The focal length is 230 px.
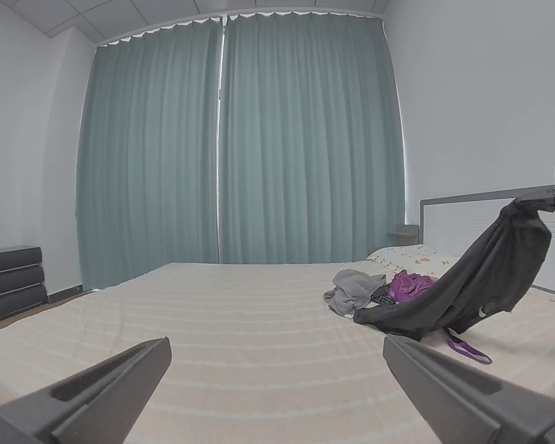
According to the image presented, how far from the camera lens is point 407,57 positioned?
63.81 inches

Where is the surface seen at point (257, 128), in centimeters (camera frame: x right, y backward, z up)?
(-17.5, -196.4, 82.3)

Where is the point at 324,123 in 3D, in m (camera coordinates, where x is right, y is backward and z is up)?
(0.417, -1.954, 0.874)

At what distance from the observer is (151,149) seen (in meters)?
1.986

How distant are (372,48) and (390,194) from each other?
4.975 feet

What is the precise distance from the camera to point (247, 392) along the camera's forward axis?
378 millimetres

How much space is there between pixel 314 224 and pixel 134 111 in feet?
6.864

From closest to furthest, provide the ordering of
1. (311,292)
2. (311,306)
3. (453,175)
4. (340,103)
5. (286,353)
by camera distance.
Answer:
(286,353) → (311,306) → (311,292) → (453,175) → (340,103)

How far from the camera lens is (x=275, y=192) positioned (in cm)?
197.5

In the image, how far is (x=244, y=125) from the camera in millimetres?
1966

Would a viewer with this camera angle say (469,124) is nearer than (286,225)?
Yes

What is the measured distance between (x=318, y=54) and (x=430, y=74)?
1064 millimetres

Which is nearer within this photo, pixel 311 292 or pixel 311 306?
pixel 311 306

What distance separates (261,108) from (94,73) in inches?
83.40

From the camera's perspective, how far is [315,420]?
303 mm

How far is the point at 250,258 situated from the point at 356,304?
4.378 ft

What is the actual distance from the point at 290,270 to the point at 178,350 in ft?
3.354

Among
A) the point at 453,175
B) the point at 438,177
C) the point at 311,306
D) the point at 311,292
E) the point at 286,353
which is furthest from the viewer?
the point at 438,177

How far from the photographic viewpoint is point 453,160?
4.171 feet

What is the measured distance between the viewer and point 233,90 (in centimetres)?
196.1

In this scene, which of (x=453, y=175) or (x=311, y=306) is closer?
(x=311, y=306)

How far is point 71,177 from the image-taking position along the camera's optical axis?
1.925 m

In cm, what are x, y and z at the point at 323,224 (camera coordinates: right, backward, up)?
(39.3, -197.2, -2.4)
